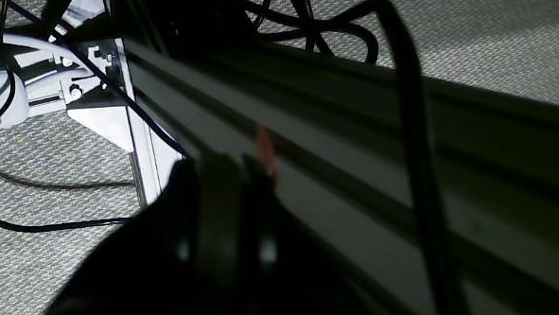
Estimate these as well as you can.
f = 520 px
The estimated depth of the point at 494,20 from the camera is 771 mm.
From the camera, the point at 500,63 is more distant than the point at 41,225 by 213 mm.
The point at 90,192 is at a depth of 604 mm.
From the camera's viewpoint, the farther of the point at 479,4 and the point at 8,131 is the point at 479,4.
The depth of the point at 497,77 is 807 mm.
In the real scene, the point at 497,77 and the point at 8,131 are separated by 671 mm, point to point.
